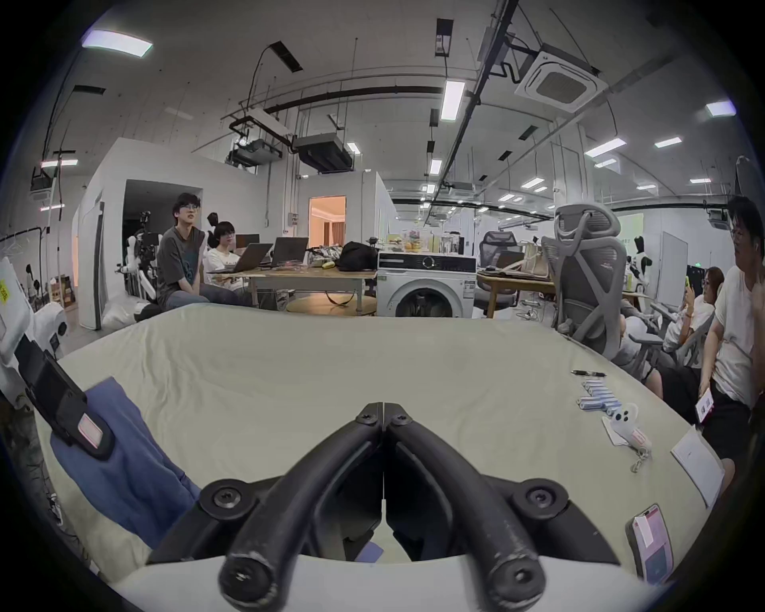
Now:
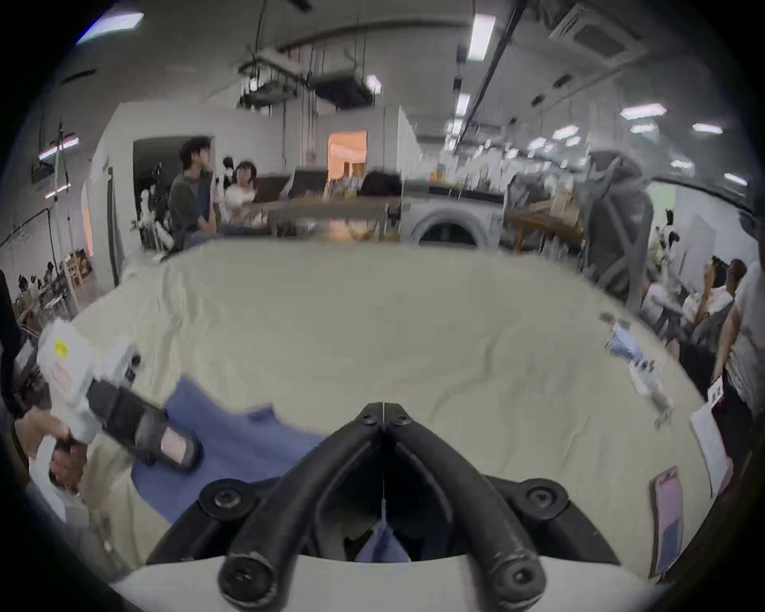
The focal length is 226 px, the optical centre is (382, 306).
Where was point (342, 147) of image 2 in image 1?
[322, 211]
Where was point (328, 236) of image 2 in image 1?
[309, 302]
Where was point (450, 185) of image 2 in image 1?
[424, 254]
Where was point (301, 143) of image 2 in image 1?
[284, 205]
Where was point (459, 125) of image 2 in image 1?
[433, 187]
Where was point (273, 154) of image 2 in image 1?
[256, 213]
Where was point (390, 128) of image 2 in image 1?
[368, 193]
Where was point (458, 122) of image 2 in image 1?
[431, 184]
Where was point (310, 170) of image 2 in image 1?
[291, 237]
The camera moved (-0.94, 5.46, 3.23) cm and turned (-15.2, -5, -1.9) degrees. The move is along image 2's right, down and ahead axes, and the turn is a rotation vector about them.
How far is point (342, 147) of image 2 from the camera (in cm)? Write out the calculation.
In image 1: (322, 211)
Lens distortion: too large to triangulate
Depth by eye ≈ 513.9 cm
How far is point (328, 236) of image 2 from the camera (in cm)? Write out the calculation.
In image 1: (309, 302)
Lens distortion: small
Without the rotation = (309, 302) rotated by (15.2, 5, 1.9) degrees = (329, 239)
Disparity in y = 239 − 236 = 3 px, too small to triangulate
Depth by eye ≈ 172.2 cm
